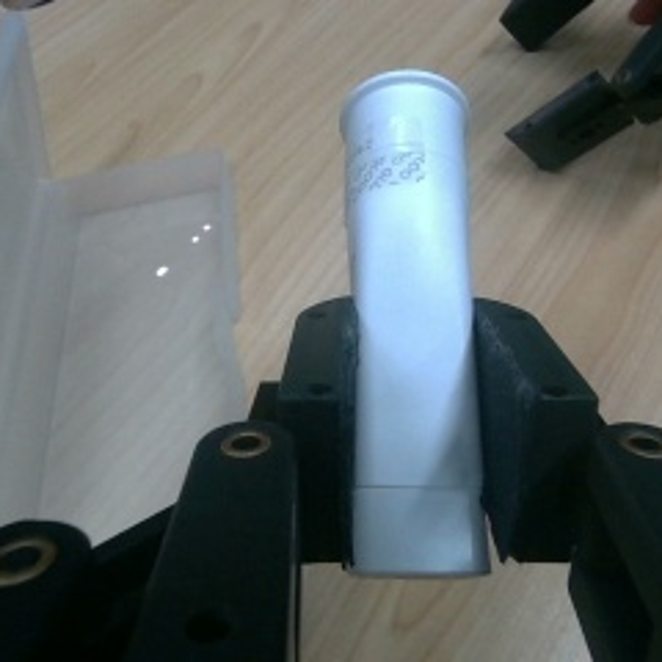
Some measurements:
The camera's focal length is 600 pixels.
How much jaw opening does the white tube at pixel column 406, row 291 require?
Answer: I'd estimate 0.019 meters.
